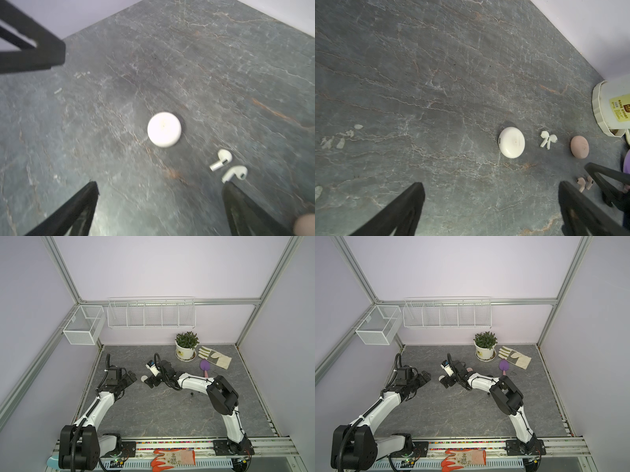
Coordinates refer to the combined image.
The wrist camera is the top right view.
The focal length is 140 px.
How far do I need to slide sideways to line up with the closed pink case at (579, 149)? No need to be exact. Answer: Right: 21 centimeters
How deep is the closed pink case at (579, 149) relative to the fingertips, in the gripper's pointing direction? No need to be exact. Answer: ~18 centimeters
